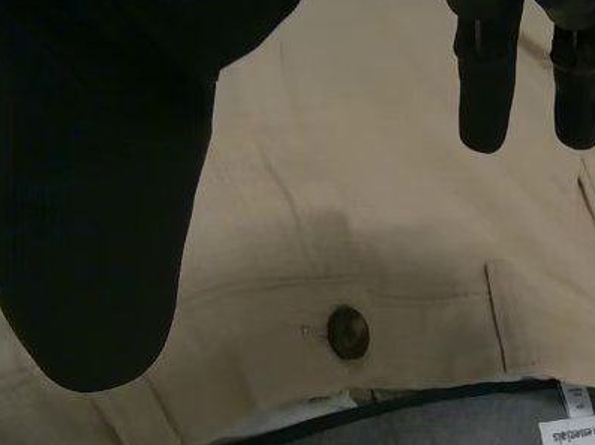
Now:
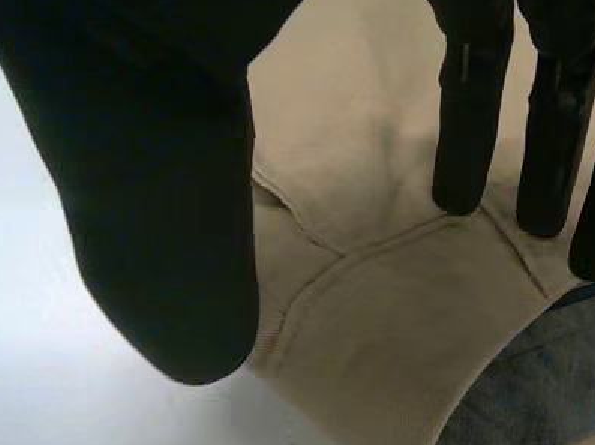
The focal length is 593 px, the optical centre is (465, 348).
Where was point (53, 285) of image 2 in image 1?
out of view
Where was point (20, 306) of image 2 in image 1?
out of view
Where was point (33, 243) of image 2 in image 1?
out of view
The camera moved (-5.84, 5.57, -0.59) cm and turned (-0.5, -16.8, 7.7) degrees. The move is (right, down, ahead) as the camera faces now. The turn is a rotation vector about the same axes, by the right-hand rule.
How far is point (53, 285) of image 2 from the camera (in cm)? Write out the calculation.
In image 1: out of view, so can't triangulate
Depth by eye ≈ 14.6 cm
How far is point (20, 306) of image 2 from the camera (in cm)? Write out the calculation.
In image 1: out of view, so can't triangulate
Depth by eye ≈ 14.1 cm
